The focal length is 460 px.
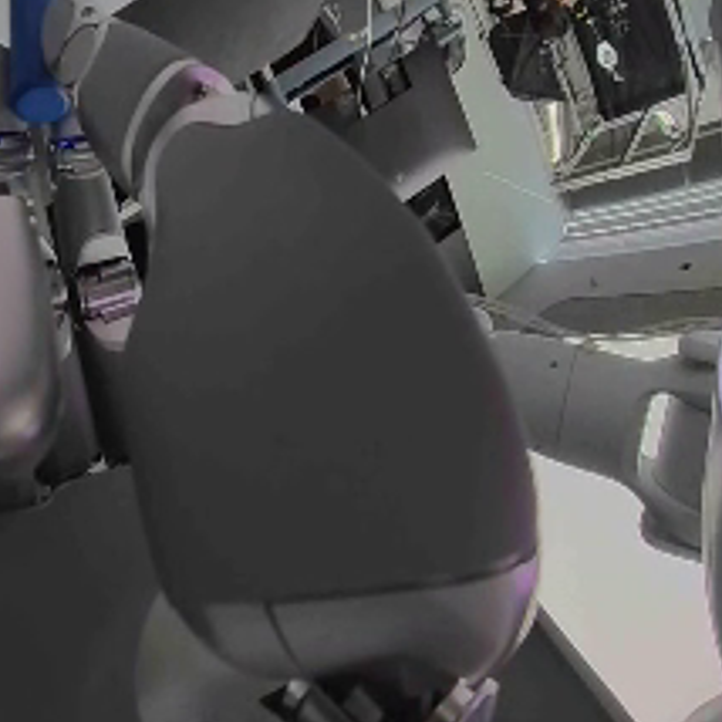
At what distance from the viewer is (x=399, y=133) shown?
140.7 cm

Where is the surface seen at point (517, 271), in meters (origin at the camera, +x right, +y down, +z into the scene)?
(1.315, -0.519, 3.806)

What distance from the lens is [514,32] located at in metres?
2.699

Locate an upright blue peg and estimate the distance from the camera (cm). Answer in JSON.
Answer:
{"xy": [25, 28], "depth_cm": 7.3}

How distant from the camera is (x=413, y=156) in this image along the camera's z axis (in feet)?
4.710

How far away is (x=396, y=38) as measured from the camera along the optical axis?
1.362 m

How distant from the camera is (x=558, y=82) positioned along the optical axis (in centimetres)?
288.3

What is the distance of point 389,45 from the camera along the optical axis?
135.3cm

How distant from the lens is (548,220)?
3.724 meters

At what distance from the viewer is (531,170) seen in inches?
137.39

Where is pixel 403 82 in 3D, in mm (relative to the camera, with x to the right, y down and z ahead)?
(172, -696, 1383)
